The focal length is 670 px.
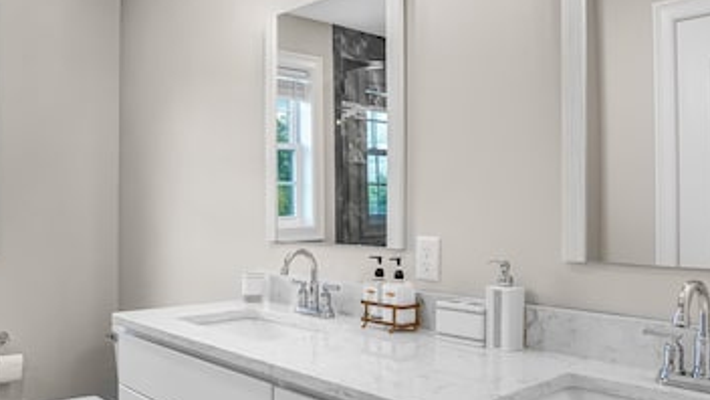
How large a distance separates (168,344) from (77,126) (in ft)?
6.02

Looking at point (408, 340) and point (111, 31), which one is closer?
point (408, 340)

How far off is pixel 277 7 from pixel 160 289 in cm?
144

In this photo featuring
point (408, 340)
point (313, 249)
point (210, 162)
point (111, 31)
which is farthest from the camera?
point (111, 31)

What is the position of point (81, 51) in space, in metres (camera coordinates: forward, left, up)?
(3.30, 1.40, 0.76)

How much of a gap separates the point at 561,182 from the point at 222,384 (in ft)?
3.22

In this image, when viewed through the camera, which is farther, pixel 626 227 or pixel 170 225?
pixel 170 225

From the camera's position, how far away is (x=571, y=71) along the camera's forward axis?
170cm

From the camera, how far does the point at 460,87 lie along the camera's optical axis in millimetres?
1942

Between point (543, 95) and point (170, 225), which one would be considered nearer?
point (543, 95)

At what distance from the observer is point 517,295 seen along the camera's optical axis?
5.64 feet

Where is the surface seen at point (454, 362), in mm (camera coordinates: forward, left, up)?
(1559, -222, -372)

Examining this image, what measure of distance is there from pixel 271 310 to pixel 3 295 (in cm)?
154

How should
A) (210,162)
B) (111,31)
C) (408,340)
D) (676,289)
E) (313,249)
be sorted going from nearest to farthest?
(676,289)
(408,340)
(313,249)
(210,162)
(111,31)

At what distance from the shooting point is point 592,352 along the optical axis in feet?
5.34

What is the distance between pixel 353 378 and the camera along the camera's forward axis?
137 centimetres

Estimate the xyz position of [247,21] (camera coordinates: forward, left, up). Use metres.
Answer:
(2.66, 0.44, 0.71)

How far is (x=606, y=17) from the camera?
1.67 m

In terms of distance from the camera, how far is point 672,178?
1.55 meters

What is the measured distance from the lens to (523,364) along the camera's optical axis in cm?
156

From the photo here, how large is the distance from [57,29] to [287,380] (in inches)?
99.4

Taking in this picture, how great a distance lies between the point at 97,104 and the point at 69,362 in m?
1.34

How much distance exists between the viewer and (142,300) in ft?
10.6
